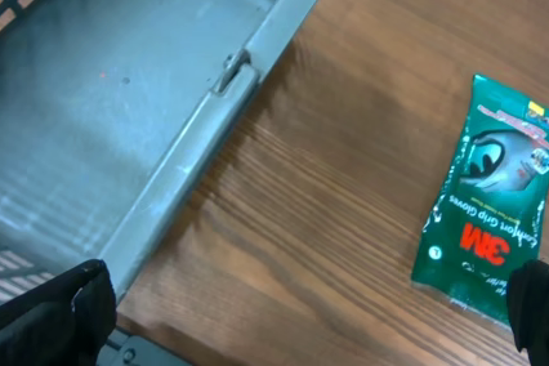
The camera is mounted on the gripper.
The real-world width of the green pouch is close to 0.13 m.
